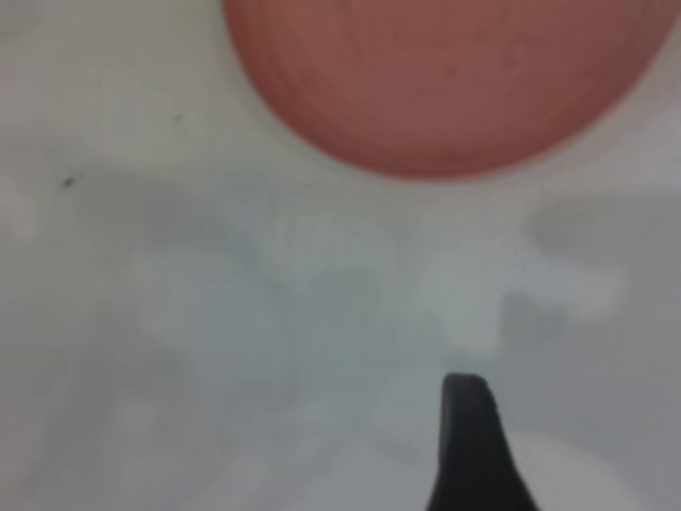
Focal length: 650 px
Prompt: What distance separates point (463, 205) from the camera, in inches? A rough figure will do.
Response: 12 in

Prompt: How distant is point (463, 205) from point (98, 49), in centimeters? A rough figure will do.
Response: 21 cm

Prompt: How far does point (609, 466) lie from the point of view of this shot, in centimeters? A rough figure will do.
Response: 28 cm

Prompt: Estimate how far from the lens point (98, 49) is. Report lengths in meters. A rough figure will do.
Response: 0.35 m

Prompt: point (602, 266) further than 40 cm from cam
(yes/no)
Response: No

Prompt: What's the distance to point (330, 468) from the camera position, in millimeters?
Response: 311 mm

